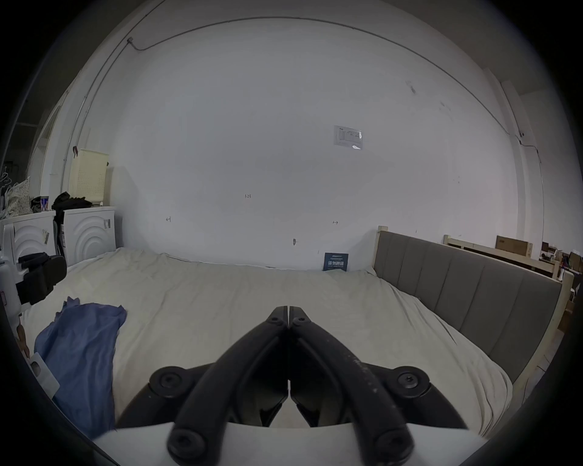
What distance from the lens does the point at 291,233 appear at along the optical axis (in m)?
1.167

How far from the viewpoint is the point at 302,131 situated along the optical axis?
3.542ft

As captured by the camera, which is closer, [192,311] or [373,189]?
[192,311]

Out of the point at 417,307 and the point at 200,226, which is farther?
the point at 200,226

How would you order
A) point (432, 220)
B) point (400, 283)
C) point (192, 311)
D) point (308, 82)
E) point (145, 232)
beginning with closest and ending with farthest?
point (192, 311) < point (400, 283) < point (308, 82) < point (145, 232) < point (432, 220)

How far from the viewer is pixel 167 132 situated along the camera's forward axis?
1.019m

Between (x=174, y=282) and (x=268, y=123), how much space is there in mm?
1154

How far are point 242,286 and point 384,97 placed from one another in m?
1.800

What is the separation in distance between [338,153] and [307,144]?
22.3cm

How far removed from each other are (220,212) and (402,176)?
1.411 metres

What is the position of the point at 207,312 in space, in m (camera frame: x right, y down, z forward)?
(-0.297, 0.280, 0.522)

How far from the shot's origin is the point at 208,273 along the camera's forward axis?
88.3 centimetres

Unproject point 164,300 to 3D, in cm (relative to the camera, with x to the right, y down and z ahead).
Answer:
(-49.3, 26.0, 51.8)

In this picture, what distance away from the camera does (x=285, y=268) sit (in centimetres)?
119.4

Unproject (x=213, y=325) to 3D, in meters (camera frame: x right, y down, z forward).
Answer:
(-0.248, 0.292, 0.462)

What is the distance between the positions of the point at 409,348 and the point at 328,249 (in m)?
0.865

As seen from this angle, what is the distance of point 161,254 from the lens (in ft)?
3.335

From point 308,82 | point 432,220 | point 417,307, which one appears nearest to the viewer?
point 417,307

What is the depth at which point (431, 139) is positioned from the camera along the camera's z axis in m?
1.102

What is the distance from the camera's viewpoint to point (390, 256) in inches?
36.05

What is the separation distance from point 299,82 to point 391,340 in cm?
166.8

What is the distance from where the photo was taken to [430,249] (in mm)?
597
